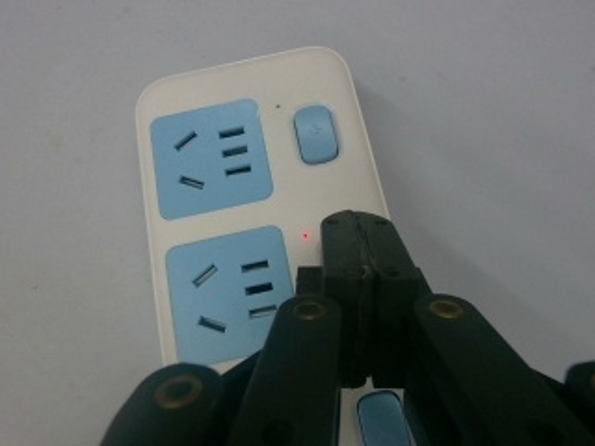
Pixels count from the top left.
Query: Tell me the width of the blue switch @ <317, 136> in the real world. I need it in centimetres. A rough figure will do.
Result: Approx. 1 centimetre.
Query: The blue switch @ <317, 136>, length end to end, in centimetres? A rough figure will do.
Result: Approx. 2 centimetres.
